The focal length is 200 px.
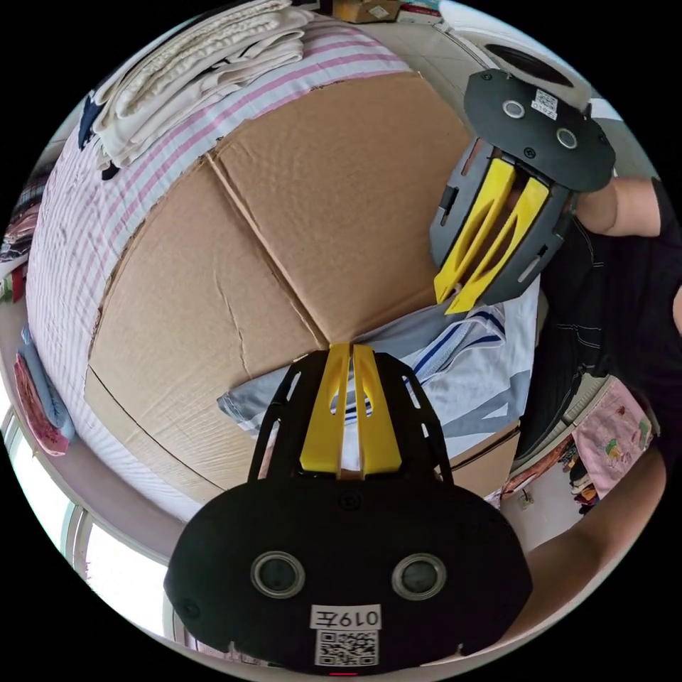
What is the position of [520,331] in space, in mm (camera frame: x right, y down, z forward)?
(273, -24, 238)

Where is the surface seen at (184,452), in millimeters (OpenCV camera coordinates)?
(-399, 264, 357)

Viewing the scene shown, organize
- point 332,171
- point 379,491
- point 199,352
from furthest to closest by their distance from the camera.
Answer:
point 199,352
point 332,171
point 379,491

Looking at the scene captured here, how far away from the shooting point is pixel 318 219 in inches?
6.83

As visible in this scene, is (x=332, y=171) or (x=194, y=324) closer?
(x=332, y=171)

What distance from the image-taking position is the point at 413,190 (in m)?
0.162

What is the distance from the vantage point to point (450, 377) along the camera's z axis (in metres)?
0.263

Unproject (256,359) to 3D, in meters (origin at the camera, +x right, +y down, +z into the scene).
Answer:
(-0.113, 0.017, 0.242)

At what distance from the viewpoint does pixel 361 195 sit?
164 millimetres

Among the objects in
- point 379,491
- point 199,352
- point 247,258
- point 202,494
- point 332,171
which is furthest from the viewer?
point 202,494

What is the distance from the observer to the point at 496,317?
0.178 m

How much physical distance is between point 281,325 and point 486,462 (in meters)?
0.666

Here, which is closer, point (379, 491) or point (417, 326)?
point (379, 491)

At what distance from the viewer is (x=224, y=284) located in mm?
194

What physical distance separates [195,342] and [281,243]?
174mm

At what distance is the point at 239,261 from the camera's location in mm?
185

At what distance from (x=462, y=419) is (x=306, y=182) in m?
0.428

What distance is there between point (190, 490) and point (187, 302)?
30.87 inches

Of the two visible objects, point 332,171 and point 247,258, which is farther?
point 247,258

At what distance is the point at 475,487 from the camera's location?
0.557 metres

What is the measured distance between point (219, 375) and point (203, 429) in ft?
0.524

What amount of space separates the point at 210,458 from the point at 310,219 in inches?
20.08

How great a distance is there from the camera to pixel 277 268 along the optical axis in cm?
19.3
